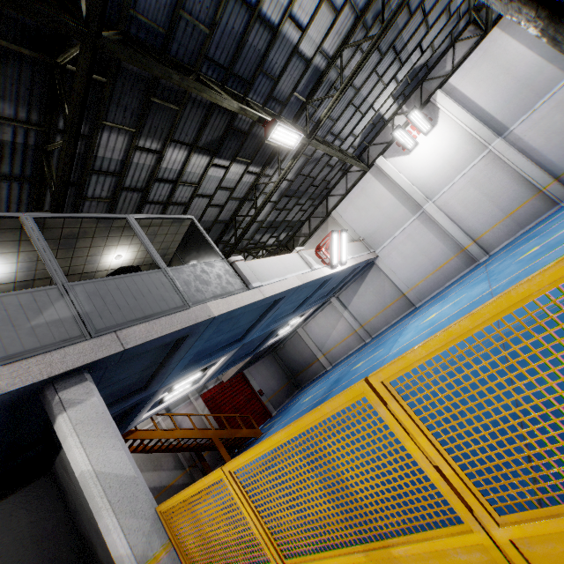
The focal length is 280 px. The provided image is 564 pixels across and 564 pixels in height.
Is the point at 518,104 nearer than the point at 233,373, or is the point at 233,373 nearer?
the point at 518,104

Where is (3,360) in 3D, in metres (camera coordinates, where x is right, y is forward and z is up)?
(-3.80, 3.84, -1.07)

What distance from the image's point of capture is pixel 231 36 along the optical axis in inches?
284

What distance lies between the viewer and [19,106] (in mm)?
5727

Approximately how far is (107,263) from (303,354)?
17213 mm

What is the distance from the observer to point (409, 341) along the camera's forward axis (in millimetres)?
10023

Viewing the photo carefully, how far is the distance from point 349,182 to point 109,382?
1657cm

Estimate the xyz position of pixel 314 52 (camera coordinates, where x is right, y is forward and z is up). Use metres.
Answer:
(1.05, 9.22, 7.50)

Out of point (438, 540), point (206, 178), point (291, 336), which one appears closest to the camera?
point (438, 540)

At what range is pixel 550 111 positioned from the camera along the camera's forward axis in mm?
12406

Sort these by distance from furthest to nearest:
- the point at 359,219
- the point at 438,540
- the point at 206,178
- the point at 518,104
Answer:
the point at 359,219, the point at 518,104, the point at 206,178, the point at 438,540

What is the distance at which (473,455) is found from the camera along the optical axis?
294 centimetres

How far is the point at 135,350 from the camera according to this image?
16.9 feet

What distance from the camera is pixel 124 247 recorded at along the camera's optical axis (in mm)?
7770

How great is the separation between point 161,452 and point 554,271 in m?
17.2

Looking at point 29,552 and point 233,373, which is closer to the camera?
point 29,552

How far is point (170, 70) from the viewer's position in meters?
6.00

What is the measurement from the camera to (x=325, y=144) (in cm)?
1310

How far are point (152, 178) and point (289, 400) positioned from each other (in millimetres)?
18176

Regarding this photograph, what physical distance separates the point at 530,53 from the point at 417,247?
948 cm

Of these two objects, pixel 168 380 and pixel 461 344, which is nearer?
pixel 461 344

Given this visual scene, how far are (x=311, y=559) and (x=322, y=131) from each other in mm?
14151

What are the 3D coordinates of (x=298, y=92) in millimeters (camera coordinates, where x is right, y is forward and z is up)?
(586, 10141, 6829)
